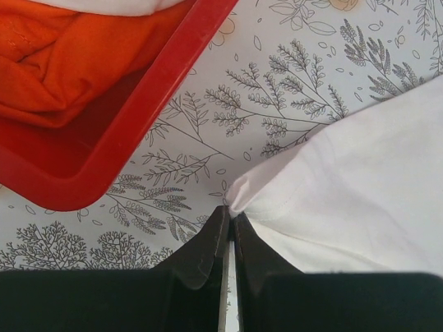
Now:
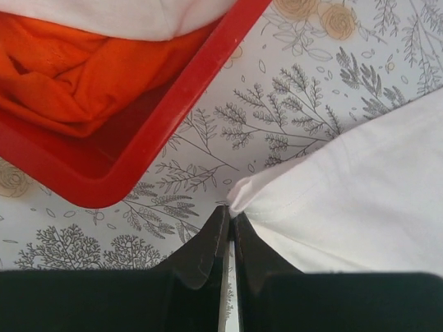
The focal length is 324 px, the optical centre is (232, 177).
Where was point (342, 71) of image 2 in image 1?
[346, 46]
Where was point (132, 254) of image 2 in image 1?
[121, 251]
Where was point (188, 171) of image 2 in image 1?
[178, 161]
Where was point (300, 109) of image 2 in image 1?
[300, 90]
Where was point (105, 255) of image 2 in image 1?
[92, 253]
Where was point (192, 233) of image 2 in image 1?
[185, 228]
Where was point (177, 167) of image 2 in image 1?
[166, 157]
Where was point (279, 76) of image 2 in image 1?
[277, 54]
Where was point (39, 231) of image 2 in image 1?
[19, 229]
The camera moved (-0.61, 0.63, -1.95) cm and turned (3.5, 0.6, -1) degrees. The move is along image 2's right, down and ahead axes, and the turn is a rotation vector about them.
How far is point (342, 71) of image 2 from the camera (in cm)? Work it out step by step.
Match in image 1: (346, 46)
Lens distortion: small
With the camera's turn undone = (346, 46) rotated by (-3.5, -0.6, 1) degrees = (342, 71)
Shift in x = 342 - 342 = 0 px, too small to triangulate
Depth by eye ≈ 25.3 cm
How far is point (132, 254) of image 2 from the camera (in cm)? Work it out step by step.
Match in image 1: (121, 251)
Lens distortion: small
With the camera's turn undone = (121, 251) rotated by (-3.5, -0.6, 1) degrees = (114, 270)
Shift in x = 114 - 132 = -18 px
Pixels from centre = 114 - 232 = -118 px
Depth = (focal length · move right - pixels from centre · move ahead) / shift = (324 · (-0.61) - (-118) · (-1.95)) / (-18) = (-197.64 - 230.1) / (-18) = -427.74 / (-18) = 23.8 cm
